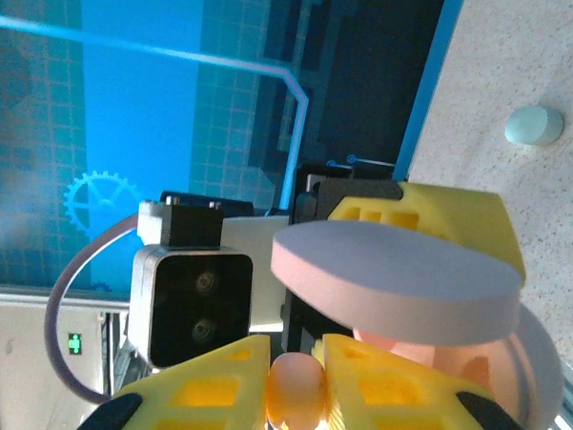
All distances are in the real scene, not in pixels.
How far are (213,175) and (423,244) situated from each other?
0.692 m

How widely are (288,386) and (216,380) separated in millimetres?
21

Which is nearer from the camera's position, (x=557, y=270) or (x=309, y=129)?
(x=557, y=270)

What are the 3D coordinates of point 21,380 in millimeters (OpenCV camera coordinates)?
(-2353, 1473, 3310)

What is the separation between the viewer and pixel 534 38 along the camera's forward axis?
0.431 meters

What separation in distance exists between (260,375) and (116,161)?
0.727 meters

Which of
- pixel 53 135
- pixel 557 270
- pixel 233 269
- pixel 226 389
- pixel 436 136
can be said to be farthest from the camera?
pixel 53 135

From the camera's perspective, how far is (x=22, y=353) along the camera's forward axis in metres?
3.192

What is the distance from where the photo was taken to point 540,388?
0.071 metres

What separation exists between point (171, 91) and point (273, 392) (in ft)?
2.209

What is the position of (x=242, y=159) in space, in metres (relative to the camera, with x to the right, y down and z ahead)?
(-0.086, -0.109, 0.739)

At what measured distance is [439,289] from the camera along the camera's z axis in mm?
61

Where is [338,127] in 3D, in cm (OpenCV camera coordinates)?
(10.3, -17.3, 73.4)

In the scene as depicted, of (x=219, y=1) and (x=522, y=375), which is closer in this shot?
(x=522, y=375)

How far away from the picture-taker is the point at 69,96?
65.5 centimetres

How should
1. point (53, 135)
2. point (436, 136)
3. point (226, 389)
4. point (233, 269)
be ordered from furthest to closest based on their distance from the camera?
point (53, 135)
point (436, 136)
point (233, 269)
point (226, 389)

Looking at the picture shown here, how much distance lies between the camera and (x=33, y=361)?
128.10 inches

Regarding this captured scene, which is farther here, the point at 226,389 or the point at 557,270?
the point at 557,270

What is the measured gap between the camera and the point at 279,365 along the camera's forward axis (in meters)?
0.088

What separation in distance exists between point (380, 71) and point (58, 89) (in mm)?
579

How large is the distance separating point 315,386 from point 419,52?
0.736 metres

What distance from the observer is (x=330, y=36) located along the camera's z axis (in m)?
0.663

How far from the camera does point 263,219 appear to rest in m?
0.172
